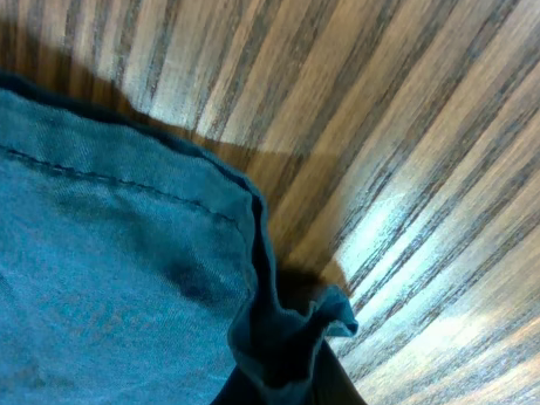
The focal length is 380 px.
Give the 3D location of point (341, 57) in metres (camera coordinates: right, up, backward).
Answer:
(0.011, 0.023, -0.059)

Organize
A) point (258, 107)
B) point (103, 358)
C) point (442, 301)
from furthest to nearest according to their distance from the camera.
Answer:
1. point (103, 358)
2. point (442, 301)
3. point (258, 107)

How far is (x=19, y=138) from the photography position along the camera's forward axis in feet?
0.236

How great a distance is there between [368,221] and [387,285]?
0.019 meters

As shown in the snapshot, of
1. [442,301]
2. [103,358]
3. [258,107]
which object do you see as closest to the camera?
[258,107]

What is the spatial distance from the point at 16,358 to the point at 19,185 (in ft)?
0.210

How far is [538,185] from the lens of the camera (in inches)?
2.64

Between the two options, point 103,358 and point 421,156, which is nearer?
point 421,156

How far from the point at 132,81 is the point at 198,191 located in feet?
0.075

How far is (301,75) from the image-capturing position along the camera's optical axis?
0.202 feet

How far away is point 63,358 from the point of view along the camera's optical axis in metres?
0.109

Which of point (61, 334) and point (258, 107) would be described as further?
point (61, 334)

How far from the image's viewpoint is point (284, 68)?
61 mm

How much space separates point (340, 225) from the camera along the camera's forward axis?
77 millimetres

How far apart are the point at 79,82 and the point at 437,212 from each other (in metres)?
0.069

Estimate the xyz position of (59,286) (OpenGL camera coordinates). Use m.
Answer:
(-0.049, -0.019, -0.092)

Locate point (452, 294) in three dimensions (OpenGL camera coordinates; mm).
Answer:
(42, -21, -84)

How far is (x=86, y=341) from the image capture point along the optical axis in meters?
0.103

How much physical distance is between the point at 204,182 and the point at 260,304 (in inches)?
1.23

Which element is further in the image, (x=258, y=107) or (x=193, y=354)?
(x=193, y=354)

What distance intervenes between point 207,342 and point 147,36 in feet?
0.238

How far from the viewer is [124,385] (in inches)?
4.50

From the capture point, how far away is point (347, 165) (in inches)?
2.73
